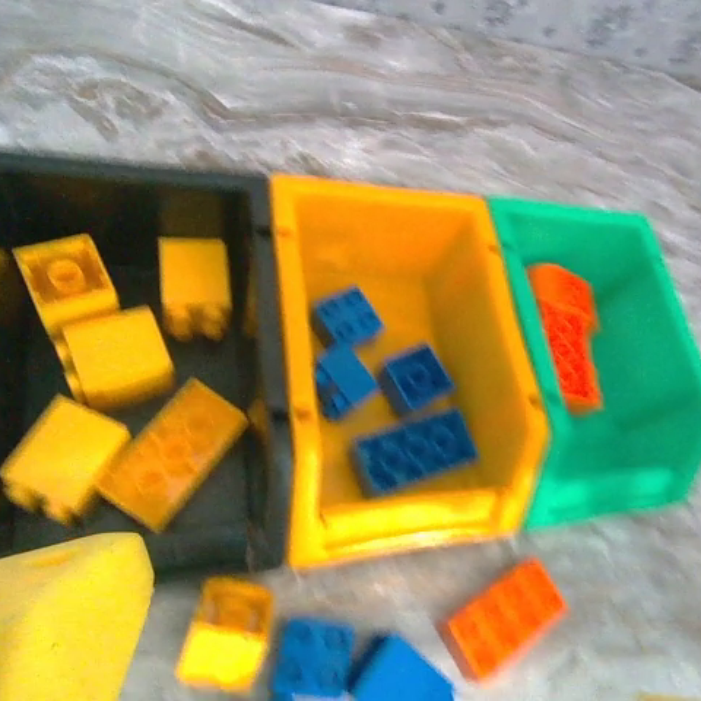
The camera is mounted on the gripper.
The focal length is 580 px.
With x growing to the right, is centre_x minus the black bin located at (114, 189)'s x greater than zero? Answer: yes
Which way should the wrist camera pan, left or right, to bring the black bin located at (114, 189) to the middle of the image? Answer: left
